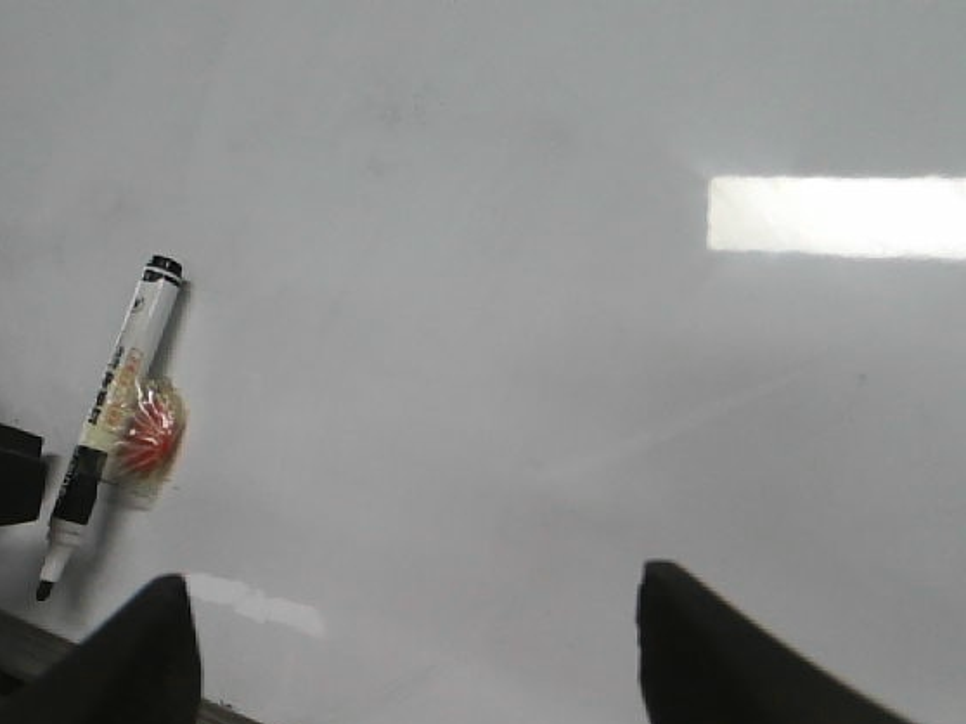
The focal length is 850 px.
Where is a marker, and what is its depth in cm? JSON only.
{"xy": [160, 286], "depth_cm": 34.7}
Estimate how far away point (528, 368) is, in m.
0.293
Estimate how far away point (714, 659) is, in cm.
8.7
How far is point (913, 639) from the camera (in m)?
0.235
